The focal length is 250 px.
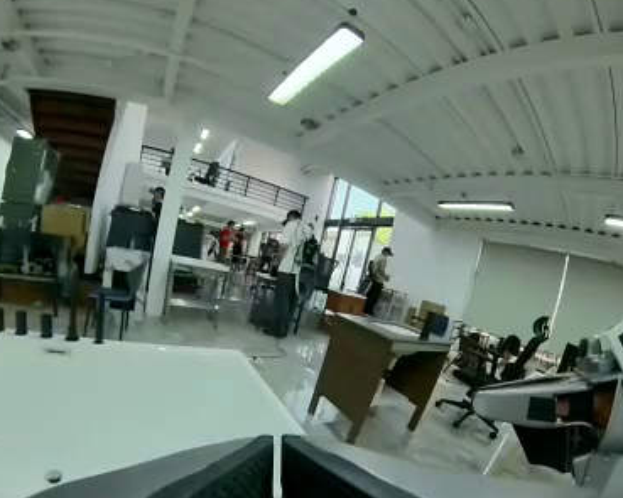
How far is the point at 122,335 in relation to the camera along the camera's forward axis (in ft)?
5.863

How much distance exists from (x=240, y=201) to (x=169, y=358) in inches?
187.18

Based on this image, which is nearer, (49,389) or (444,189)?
(49,389)

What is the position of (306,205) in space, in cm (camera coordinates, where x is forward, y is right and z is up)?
(563.4, -10.2, 95.2)

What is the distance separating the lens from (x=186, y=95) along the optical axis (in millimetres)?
2823

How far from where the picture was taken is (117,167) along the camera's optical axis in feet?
9.711

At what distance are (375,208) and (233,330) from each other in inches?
157.84

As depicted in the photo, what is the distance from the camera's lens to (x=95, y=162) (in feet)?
9.875

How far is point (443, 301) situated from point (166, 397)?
546.3 centimetres

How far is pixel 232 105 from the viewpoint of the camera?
10.326 feet

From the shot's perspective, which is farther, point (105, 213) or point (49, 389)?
point (105, 213)

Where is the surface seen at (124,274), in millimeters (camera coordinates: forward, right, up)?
(2118, -1832, -173)

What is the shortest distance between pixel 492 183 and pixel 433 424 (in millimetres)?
3100

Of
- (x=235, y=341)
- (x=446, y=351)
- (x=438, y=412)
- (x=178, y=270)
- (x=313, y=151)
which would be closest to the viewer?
(x=446, y=351)

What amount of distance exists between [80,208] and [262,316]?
276.7 cm

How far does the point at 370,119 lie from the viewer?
2.660 metres

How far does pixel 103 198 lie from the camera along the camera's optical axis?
2637 millimetres

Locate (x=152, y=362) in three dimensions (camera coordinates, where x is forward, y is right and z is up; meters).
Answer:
(0.701, -0.538, -0.367)

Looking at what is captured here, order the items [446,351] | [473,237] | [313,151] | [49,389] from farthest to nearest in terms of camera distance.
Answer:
[473,237] → [313,151] → [446,351] → [49,389]

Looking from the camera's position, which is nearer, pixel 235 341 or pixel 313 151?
pixel 235 341

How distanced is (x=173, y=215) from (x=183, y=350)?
240.9cm

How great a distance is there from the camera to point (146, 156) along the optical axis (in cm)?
466.7

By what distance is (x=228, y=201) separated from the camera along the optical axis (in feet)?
17.006
